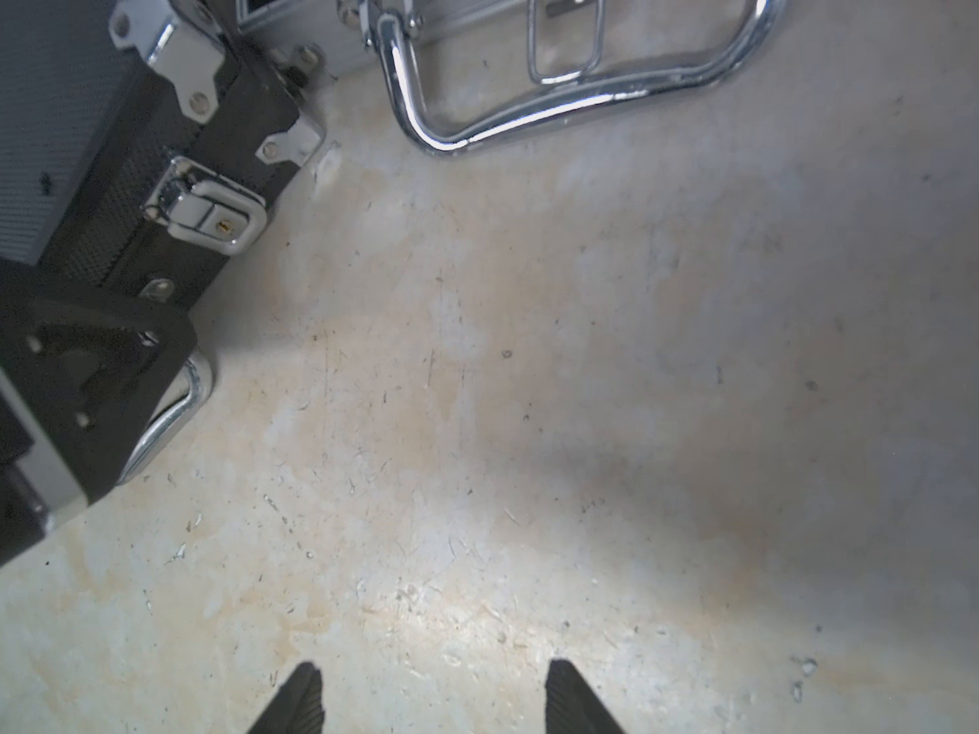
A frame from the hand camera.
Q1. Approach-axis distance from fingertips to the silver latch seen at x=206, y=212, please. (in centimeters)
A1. approximately 10.8 centimeters

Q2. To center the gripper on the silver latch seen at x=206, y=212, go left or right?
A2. left

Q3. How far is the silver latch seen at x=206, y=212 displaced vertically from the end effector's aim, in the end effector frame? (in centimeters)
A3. 7.6 centimeters up

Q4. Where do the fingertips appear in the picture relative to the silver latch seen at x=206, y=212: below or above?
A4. below

